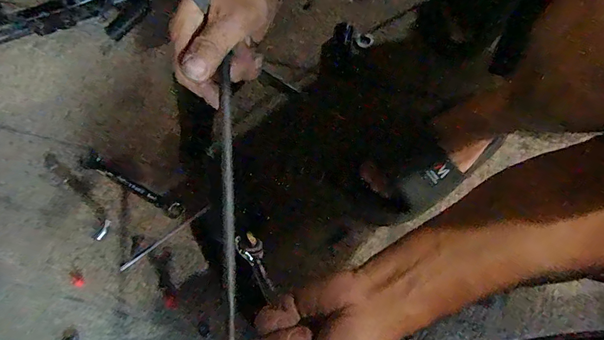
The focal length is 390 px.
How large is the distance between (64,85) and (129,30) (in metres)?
0.128

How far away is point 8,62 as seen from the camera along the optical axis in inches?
23.55

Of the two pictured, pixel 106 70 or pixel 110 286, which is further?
pixel 106 70

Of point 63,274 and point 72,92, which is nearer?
point 63,274

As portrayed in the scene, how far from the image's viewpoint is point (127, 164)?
56.6 cm

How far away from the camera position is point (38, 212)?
540 mm

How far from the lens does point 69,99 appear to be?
0.584 metres

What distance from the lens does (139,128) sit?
581 millimetres

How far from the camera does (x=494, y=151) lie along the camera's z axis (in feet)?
1.828

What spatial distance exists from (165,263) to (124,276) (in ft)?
0.187

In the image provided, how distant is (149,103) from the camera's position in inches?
23.11

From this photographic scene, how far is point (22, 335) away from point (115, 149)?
0.267 meters

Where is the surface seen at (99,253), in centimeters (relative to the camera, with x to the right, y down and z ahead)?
(-27.3, 11.2, 52.7)

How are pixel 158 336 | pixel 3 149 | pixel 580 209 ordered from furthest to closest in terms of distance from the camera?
pixel 3 149 → pixel 158 336 → pixel 580 209

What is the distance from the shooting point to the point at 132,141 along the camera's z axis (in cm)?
57.7

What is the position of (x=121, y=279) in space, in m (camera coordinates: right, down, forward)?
(-0.241, 0.146, 0.522)

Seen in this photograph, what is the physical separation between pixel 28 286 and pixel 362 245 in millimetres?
446

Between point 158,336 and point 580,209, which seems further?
point 158,336

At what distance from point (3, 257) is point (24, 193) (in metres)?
0.089

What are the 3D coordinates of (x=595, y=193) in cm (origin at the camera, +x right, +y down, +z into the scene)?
(18.8, 1.5, 25.1)

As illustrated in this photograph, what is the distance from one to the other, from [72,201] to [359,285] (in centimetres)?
45.0

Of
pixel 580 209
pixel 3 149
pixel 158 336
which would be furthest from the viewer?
pixel 3 149

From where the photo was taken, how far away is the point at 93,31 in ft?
1.955
